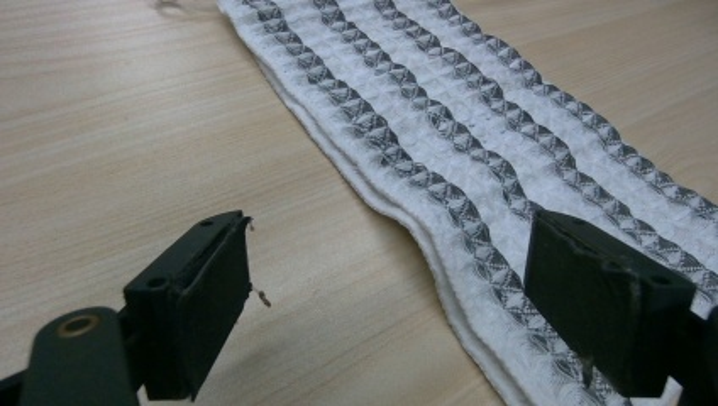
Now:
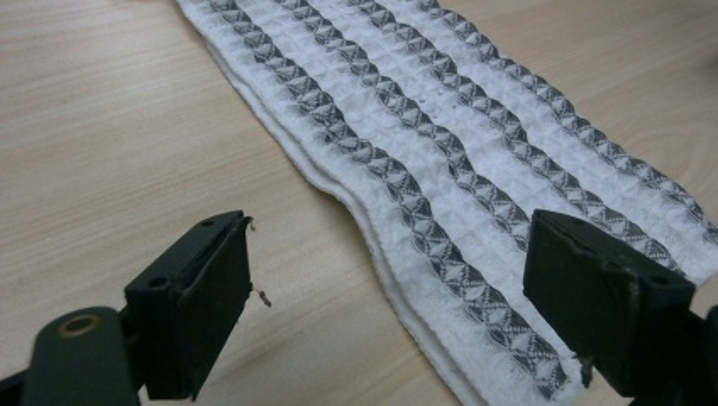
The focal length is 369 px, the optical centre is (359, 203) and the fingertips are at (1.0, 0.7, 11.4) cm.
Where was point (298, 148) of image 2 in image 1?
[355, 170]
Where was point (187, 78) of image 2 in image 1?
[241, 97]
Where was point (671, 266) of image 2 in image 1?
out of view
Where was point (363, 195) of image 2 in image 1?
[426, 220]
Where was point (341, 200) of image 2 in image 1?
[403, 224]
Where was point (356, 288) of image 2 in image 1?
[418, 313]
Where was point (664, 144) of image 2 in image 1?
[709, 173]
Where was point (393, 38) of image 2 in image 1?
[440, 62]
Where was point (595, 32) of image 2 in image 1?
[632, 60]
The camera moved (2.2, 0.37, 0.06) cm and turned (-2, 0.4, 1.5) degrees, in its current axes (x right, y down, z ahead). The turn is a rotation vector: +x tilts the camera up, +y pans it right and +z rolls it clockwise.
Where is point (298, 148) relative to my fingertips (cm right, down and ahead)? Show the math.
Match in image 1: (355, 170)
Lens distortion: small
Corrected for the turn = (355, 170) rotated by (2, -0.4, -1.5) degrees = (351, 157)
Parallax in x = 351 − 298 = 53 px
Pixels from centre = 351 − 359 = -8 px
Depth = (focal length × move right − pixels from centre × move ahead) / parallax = (369 × 2.2 − (-8) × 0.06) / 53 = (811.8 − (-0.48)) / 53 = 812.28 / 53 = 15.3 cm
Right of the camera = (x − centre x) × depth / focal length = (298 − 359) × 15.3 / 369 = -2.5 cm
Down from the camera = (y − centre y) × depth / focal length = (148 − 203) × 15.3 / 369 = -2.3 cm
From the fingertips = (right, down, depth) − fingertips = (-2.5, -2.3, 15.3) − (1.0, 0.7, 11.4) = (-3.5, -3.0, 3.9) cm
Would closing now pinch that exact spot? no
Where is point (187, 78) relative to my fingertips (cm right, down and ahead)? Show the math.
Match in image 1: (241, 97)
Lens distortion: small
Corrected for the turn = (241, 97) rotated by (2, -0.4, -1.5) degrees = (234, 86)
Parallax in x = 234 − 187 = 47 px
Pixels from centre = 234 − 359 = -125 px
Depth = (focal length × move right − pixels from centre × move ahead) / parallax = (369 × 2.2 − (-125) × 0.06) / 47 = (811.8 − (-7.5)) / 47 = 819.3 / 47 = 17.4 cm
Right of the camera = (x − centre x) × depth / focal length = (187 − 359) × 17.4 / 369 = -8.1 cm
Down from the camera = (y − centre y) × depth / focal length = (78 − 203) × 17.4 / 369 = -5.9 cm
From the fingertips = (right, down, depth) − fingertips = (-8.1, -5.9, 17.4) − (1.0, 0.7, 11.4) = (-9.1, -6.6, 6.0) cm
Would closing now pinch that exact spot? no
